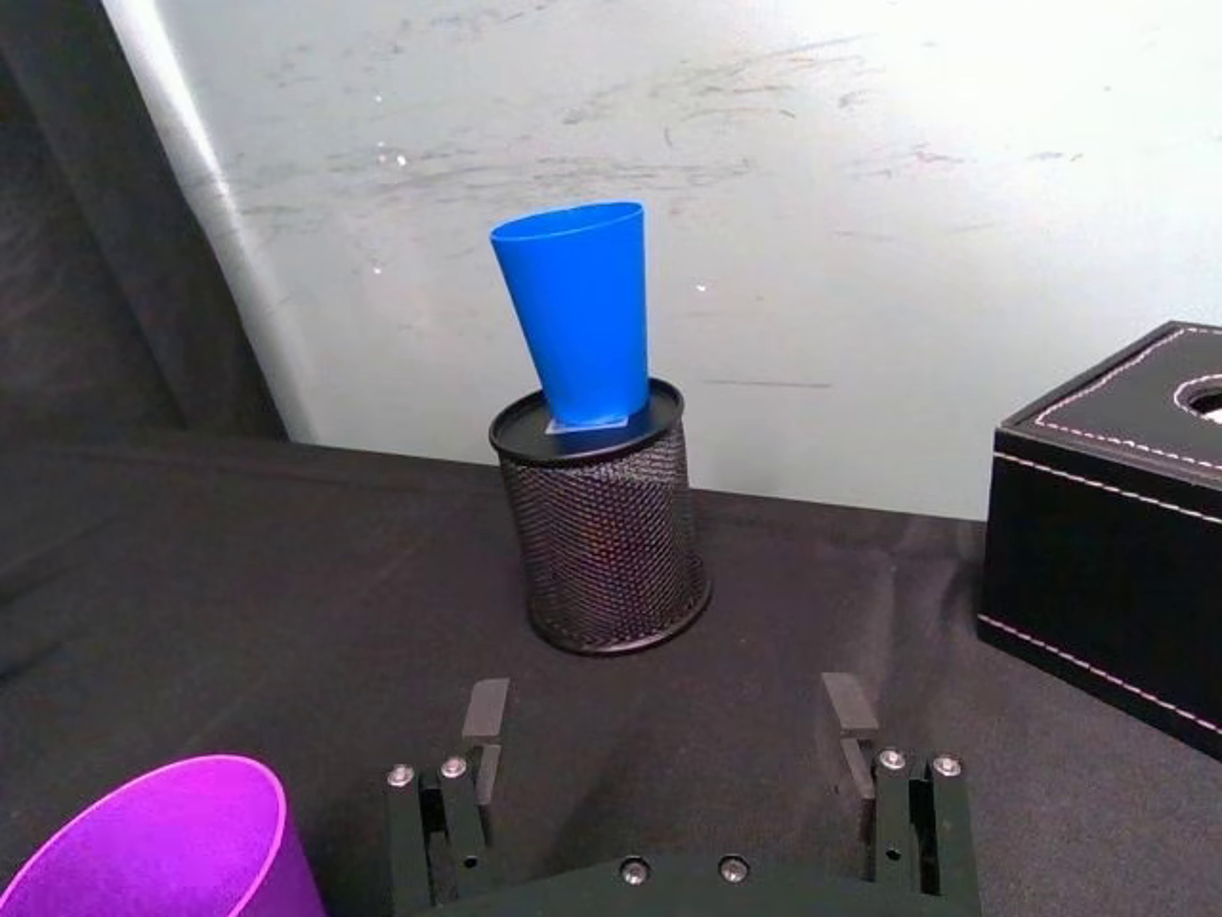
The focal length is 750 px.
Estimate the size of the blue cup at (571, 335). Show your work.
Physical span ≈ 9.6 cm
Opposite edges: (566, 208), (575, 426)
Span in pixels = √((575 - 566)² + (426 - 208)²) = 218 px
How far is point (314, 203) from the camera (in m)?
0.864
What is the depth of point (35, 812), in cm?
29.9
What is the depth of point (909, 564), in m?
0.346
